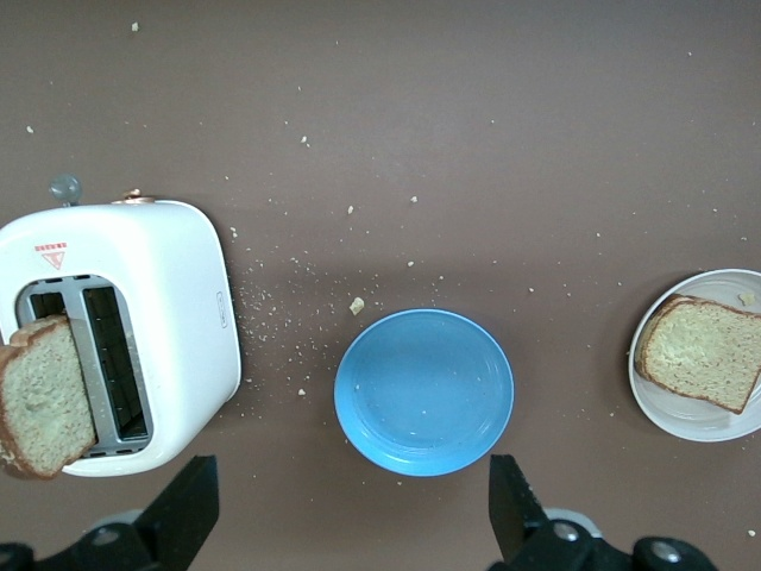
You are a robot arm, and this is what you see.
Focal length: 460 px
Input: A vertical line starts at the photo's centre and slides sideways. To cross the toaster before reaching a side edge, which way should it slide, left or right?
Output: left
Input: Should a hand pushing the toaster toward the gripper rest on its left side, camera's view?
Output: yes
